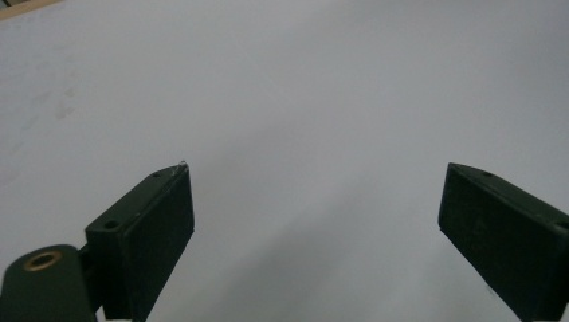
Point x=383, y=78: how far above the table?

About 0.0 cm.

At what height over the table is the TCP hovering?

About 4.2 cm.

